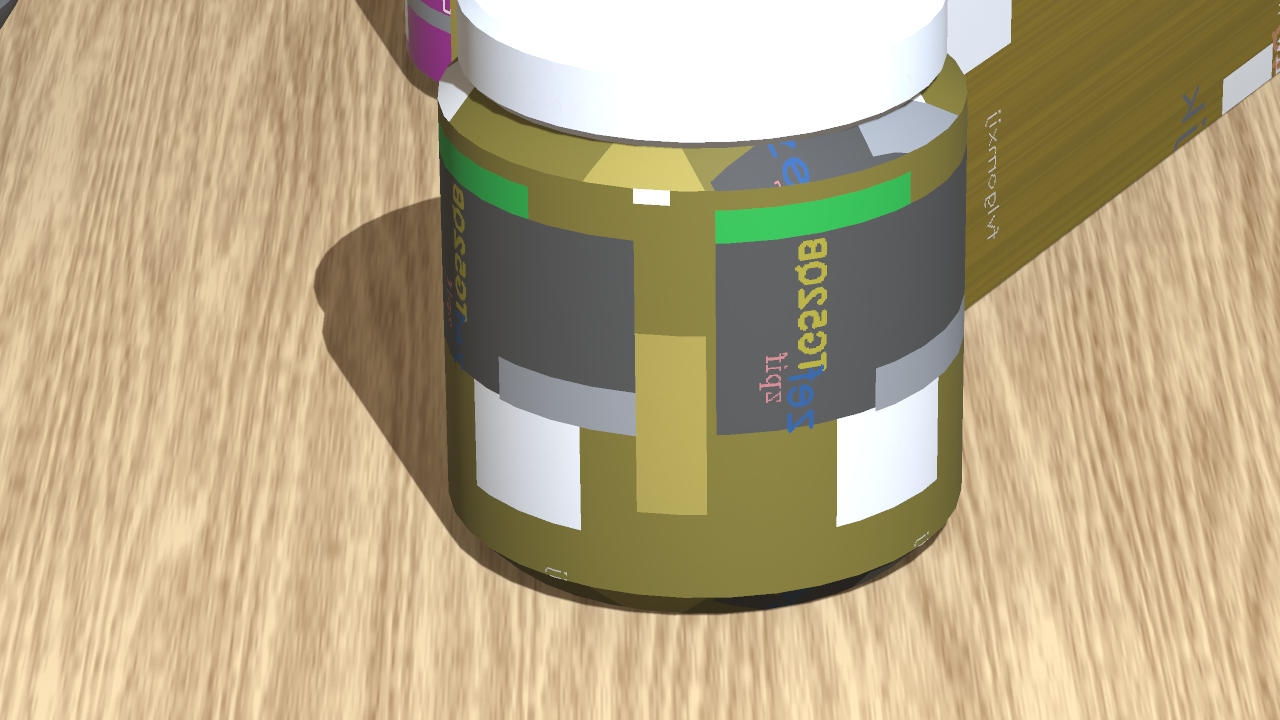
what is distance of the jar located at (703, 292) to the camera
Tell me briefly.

35.0 in from the camera.

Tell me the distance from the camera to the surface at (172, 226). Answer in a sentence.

I'd estimate 42.1 in.

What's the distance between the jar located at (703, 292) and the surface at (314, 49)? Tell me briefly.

Around 11.1 in, point to point.

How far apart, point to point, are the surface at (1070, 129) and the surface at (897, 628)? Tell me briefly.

Close to 6.6 in.

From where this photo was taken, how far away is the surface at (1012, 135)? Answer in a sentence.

That's 40.6 in.

